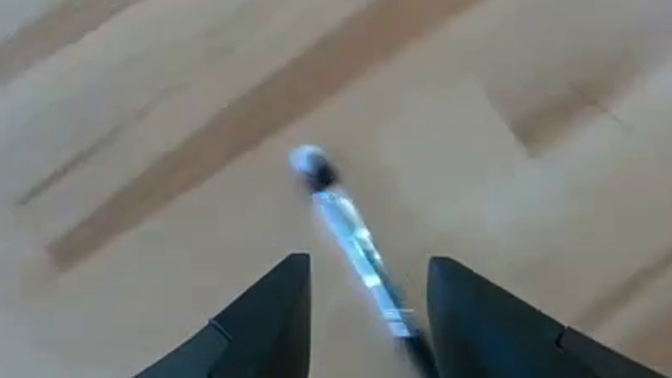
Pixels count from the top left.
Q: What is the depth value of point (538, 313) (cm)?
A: approximately 8.0 cm
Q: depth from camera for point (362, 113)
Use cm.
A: approximately 12.1 cm
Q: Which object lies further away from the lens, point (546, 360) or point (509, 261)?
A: point (509, 261)
